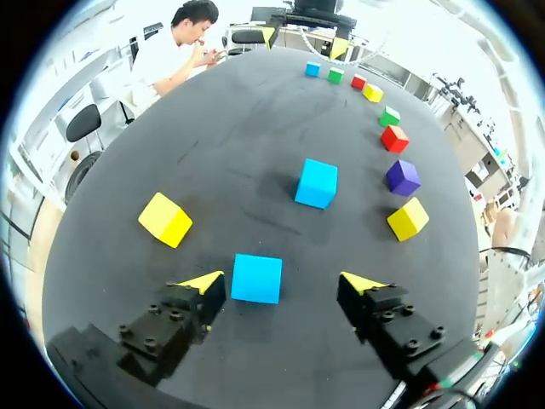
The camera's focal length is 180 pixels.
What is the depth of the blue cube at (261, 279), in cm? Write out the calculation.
Physical span: about 3.0 cm
Endpoints: (232, 276), (281, 282)
Span in pixels = sqrt((281 - 232)^2 + (282 - 276)^2) = 49 px
Depth = focal length * physical span / span in pixels = 180 * 3.0 / 49 = 11.0 cm
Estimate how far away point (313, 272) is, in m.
0.141
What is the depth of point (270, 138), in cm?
20.8
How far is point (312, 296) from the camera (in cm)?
13.2
